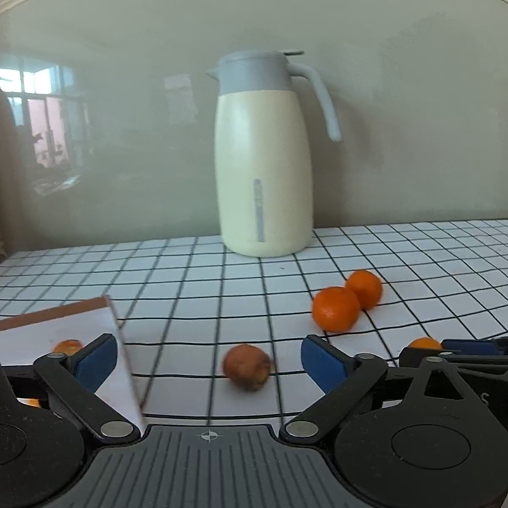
Q: The cream thermos jug located at (263, 161) to the brown fruit located at (247, 368), how far in cm?
A: ~25.3 centimeters
Q: Teleop here, how wide is the brown fruit so I can set the jaws in cm?
A: ~3.4 centimeters
